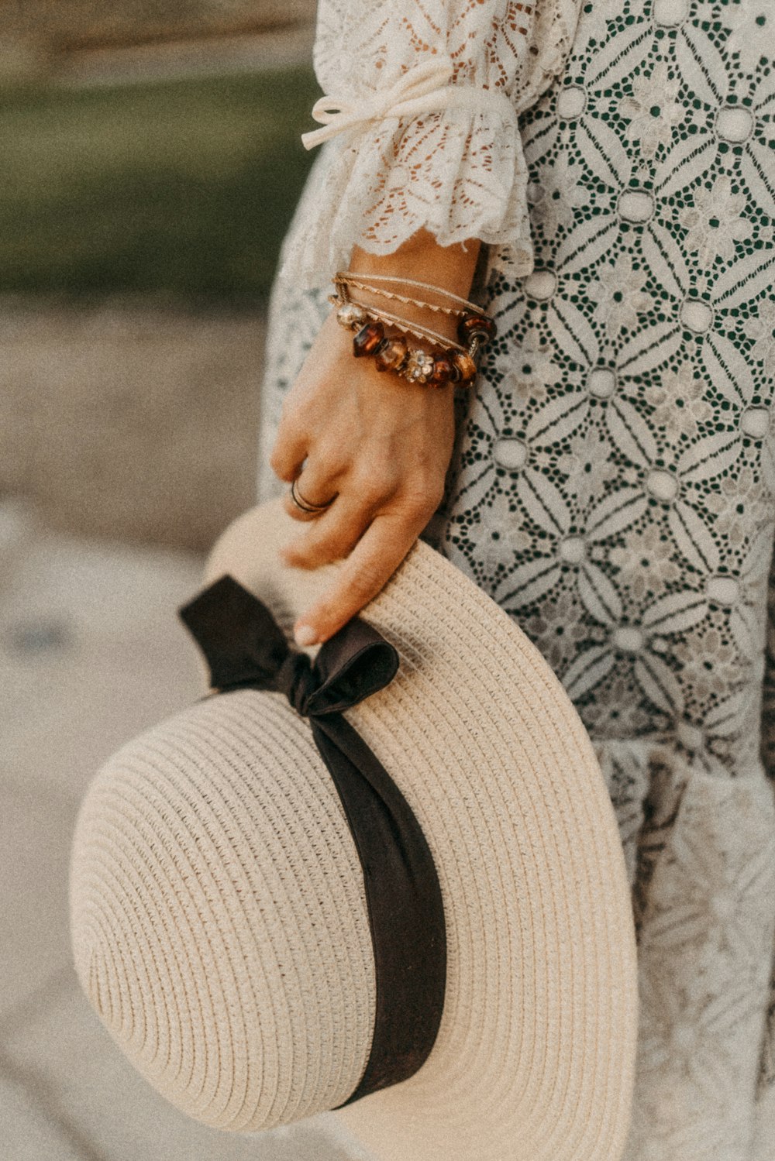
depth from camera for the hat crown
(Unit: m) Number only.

0.670

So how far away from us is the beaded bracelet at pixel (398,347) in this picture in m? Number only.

0.680

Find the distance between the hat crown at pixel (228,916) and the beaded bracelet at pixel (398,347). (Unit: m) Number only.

0.259

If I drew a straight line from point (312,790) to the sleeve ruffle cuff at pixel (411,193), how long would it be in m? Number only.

0.267

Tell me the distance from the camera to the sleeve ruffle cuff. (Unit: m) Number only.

0.666

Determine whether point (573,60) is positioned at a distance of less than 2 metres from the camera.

Yes

